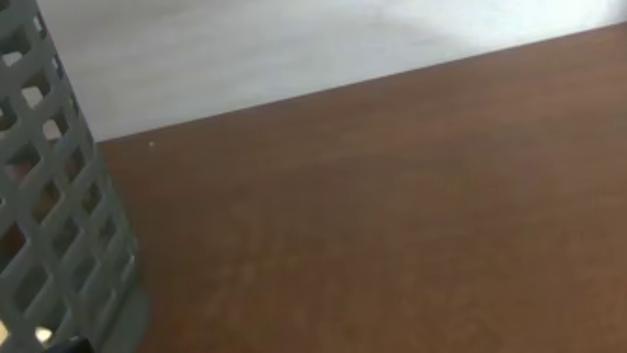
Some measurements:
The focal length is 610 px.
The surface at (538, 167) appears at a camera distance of 0.41 m.
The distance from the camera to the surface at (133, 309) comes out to 0.39 m.
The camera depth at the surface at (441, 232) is 0.39 m.
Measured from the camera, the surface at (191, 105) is 0.70 m away.
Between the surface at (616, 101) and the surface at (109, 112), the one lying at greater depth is the surface at (109, 112).
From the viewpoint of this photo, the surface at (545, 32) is 0.58 m away.
